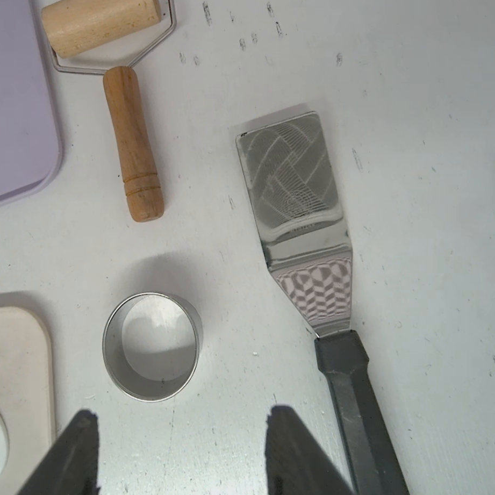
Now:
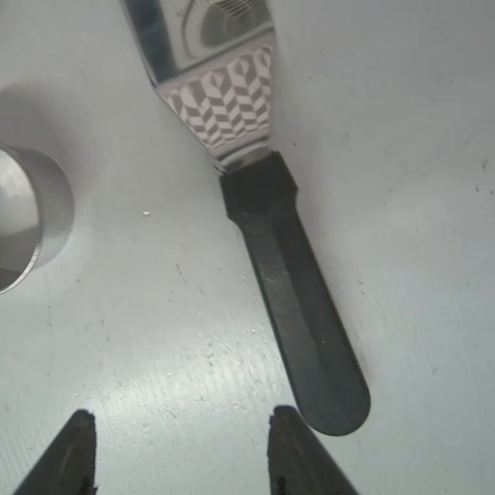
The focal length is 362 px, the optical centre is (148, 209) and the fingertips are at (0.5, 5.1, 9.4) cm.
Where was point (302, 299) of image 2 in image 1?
[370, 437]
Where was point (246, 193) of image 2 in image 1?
[334, 357]
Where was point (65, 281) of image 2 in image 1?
[188, 393]
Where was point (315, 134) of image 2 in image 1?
[377, 320]
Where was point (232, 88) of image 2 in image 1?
[325, 283]
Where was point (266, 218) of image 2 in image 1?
[348, 376]
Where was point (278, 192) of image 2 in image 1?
[356, 359]
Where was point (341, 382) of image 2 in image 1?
out of view
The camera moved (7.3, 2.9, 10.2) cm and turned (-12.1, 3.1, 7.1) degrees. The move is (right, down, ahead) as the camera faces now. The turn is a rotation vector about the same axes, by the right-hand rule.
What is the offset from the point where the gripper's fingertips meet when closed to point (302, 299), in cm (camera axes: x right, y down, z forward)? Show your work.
In image 1: (370, 437)
Lens distortion: small
Corrected for the turn = (370, 437) rotated by (12.1, -3.1, -7.1) degrees = (344, 313)
Shift in x = 344 - 302 = 42 px
Pixels from centre = 344 - 148 = 196 px
Depth = (focal length * move right - pixels from centre * move ahead) / shift = (362 * 7.3 - 196 * 10.2) / 42 = (2642.6 - 1999.2) / 42 = 643.4 / 42 = 15.3 cm
Right of the camera: about 6.4 cm
Down from the camera: about 3.5 cm
Offset = (right, down, depth) - fingertips = (6.4, 3.5, 15.3) - (0.5, 5.1, 9.4) = (5.9, -1.6, 5.9) cm
Would the fingertips close on that exact spot? no
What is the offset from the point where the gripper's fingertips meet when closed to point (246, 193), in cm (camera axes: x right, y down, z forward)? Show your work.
In image 1: (334, 357)
Lens distortion: small
Corrected for the turn = (334, 357) rotated by (12.1, -3.1, -7.1) degrees = (312, 251)
Shift in x = 312 - 246 = 66 px
Pixels from centre = 312 - 148 = 164 px
Depth = (focal length * move right - pixels from centre * move ahead) / shift = (362 * 7.3 - 164 * 10.2) / 66 = (2642.6 - 1672.8) / 66 = 969.8 / 66 = 14.7 cm
Right of the camera = (x - centre x) * depth / focal length = (246 - 148) * 14.7 / 362 = 4.0 cm
Down from the camera = (y - centre y) * depth / focal length = (193 - 209) * 14.7 / 362 = -0.6 cm
Offset = (right, down, depth) - fingertips = (4.0, -0.6, 14.7) - (0.5, 5.1, 9.4) = (3.5, -5.7, 5.3) cm
Would the fingertips close on that exact spot? no
